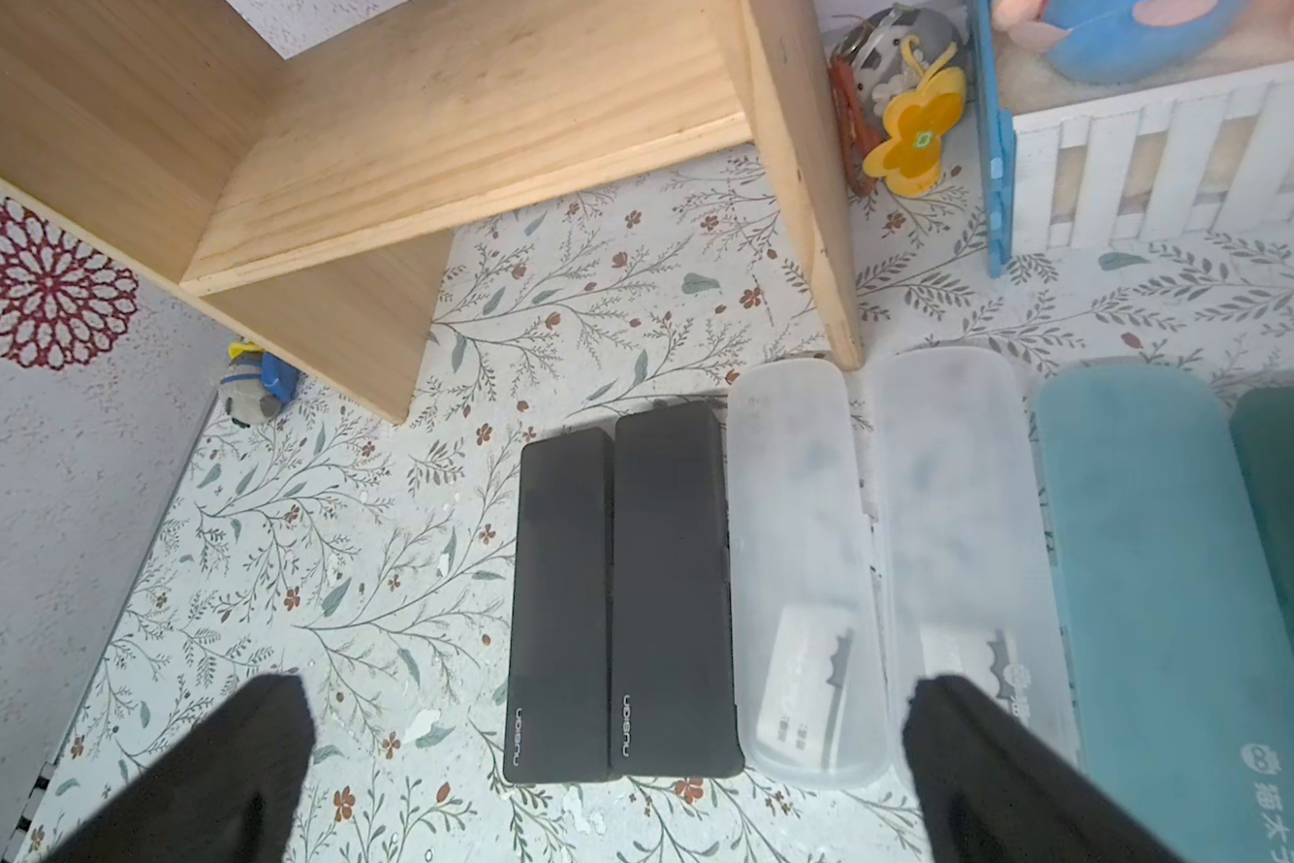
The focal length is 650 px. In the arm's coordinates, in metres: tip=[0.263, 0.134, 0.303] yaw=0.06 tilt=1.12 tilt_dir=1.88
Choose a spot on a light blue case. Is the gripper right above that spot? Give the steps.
Light blue case: at (1200, 747)
Spot straight below the gripper: (885, 788)
Offset right in the picture ≈ 0.126 m
Offset up in the picture ≈ 0.012 m
Picture right, in the arm's axes = (cos(yaw), sin(yaw)) = (cos(0.06), sin(0.06)) = (0.998, 0.060)
Picture up, in the arm's axes = (-sin(yaw), cos(yaw)) = (-0.060, 0.998)
Move = offset right × picture right + offset up × picture up = 0.126 × (0.998, 0.060) + 0.012 × (-0.060, 0.998) = (0.125, 0.020) m
Target = tip + move = (0.263, 0.134) + (0.125, 0.020) = (0.388, 0.154) m
Distance to move = √(0.125² + 0.020²) = 0.127 m
Lined up (within 0.02 m)? 0.127 ≥ 0.02, so no
